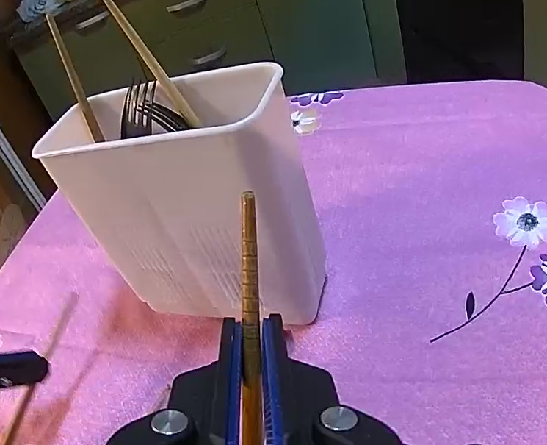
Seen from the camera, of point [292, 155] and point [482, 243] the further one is point [482, 243].
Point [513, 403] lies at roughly 21.6 cm from the camera.
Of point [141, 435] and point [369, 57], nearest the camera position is point [141, 435].
